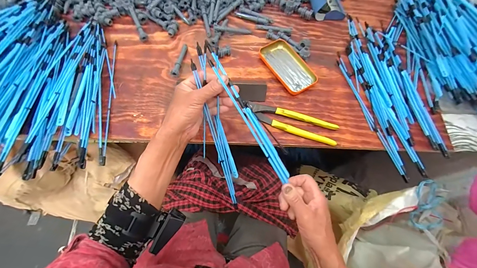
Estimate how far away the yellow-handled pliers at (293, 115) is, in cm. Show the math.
Edge pixels: (247, 102), (336, 129)
True size across the line of sight: about 19.2 cm
Apparent size = sqrt((336 - 247)^2 + (129 - 102)^2) = 93 px
Focal length: about 210 px
Distance from the camera = focal length * true size / apparent size = 210 * 19.2 / 93 = 43.4 cm
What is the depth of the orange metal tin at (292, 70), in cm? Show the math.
Edge pixels: (269, 43), (307, 89)
True size across the line of sight: about 13.8 cm
Apparent size = sqrt((307 - 269)^2 + (89 - 43)^2) = 60 px
Distance from the camera = focal length * true size / apparent size = 210 * 13.8 / 60 = 48.3 cm
